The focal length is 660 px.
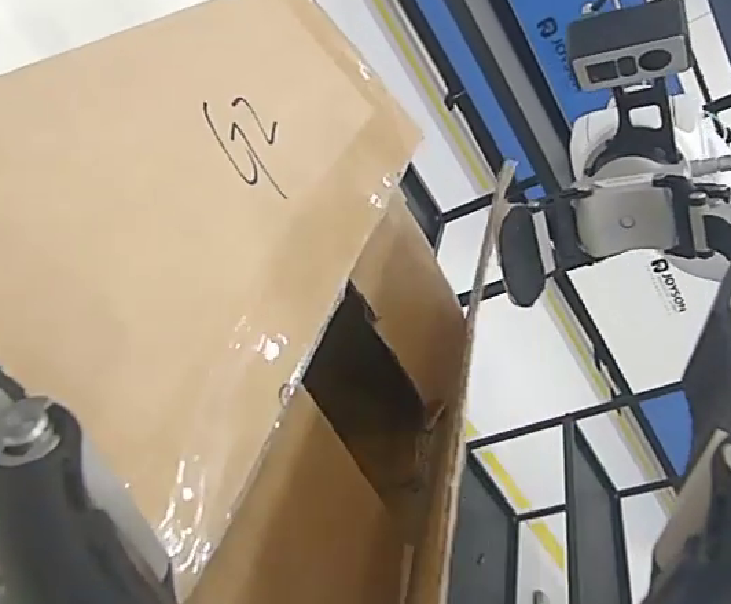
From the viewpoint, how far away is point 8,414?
8.6cm

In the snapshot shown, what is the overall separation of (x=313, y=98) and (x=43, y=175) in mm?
171

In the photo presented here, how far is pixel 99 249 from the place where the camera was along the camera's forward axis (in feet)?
0.573

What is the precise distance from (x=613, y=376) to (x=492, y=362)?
1.477 metres

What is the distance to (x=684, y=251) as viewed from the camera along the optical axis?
1.192 ft

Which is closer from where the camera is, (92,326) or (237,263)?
(92,326)

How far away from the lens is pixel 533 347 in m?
3.057

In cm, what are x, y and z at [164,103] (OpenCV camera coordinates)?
(-6.8, -6.6, 22.0)

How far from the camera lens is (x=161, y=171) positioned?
0.674 feet

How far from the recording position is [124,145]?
0.646 feet

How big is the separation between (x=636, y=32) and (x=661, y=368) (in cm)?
384.1

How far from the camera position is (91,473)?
0.276ft

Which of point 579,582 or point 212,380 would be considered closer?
point 212,380

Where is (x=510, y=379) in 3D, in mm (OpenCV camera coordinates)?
(599, 317, 2727)

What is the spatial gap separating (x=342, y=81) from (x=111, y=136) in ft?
0.599

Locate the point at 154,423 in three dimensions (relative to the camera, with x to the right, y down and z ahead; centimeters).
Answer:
(-5.2, 3.0, 16.8)

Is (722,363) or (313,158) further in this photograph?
(313,158)

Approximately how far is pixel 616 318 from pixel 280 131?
368.8 cm

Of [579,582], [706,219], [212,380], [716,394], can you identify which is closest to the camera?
[716,394]

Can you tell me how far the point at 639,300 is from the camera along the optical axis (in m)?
3.558

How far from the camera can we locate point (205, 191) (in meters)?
0.219

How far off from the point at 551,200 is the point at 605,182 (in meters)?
0.039

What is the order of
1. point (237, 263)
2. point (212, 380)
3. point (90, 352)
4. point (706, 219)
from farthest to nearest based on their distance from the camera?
1. point (706, 219)
2. point (237, 263)
3. point (212, 380)
4. point (90, 352)
